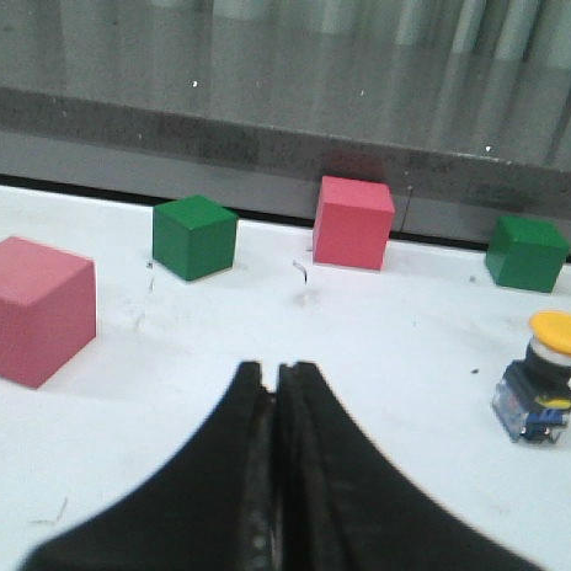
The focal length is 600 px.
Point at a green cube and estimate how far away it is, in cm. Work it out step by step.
Position in the image: (193, 230)
Edges: (193, 280), (195, 196)
Size in pixels = sqrt((195 - 193)^2 + (280 - 196)^2) = 84 px
Physical size: about 6.8 cm
Depth = focal length * physical size / size in pixels = 600 * 6.8 / 84 = 48.6 cm
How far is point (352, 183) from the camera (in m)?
0.534
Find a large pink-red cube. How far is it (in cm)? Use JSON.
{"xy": [19, 313], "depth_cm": 31.7}
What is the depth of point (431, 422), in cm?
36.4
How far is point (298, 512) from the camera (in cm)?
8.6
